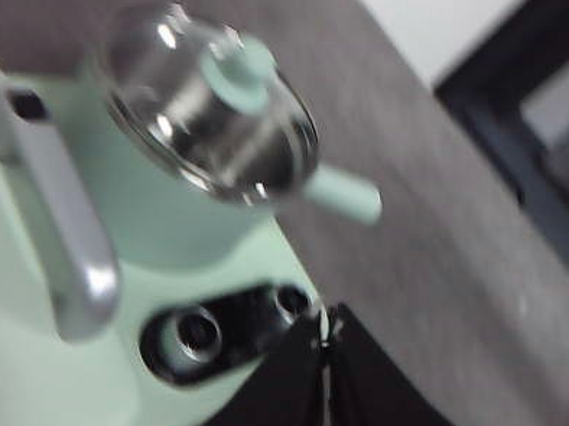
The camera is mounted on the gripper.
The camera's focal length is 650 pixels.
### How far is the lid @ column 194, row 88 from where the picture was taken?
Around 0.411 metres

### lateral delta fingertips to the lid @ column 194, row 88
Left by 0.084 metres

